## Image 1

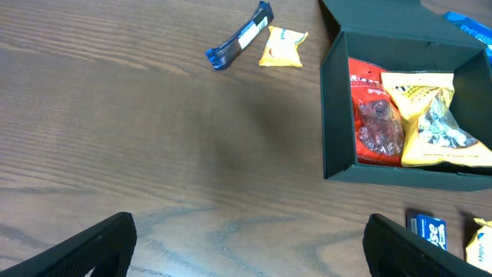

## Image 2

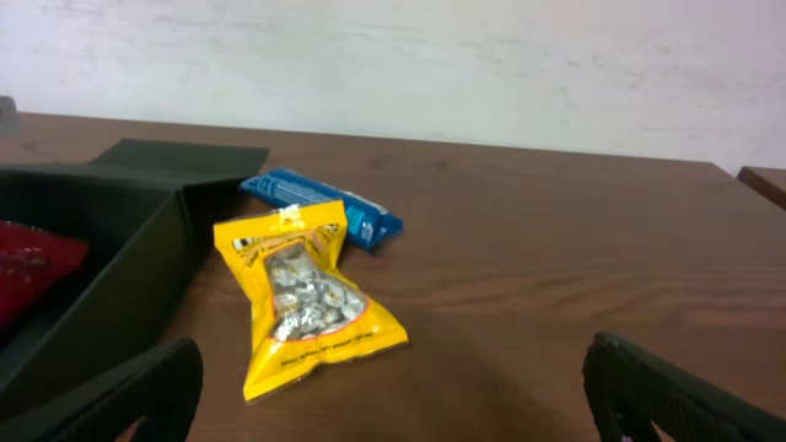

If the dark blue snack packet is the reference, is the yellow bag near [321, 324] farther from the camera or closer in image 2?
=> closer
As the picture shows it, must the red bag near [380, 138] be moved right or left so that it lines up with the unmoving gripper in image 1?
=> left
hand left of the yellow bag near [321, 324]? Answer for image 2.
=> nope
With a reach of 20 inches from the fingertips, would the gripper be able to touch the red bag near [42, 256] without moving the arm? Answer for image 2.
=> yep
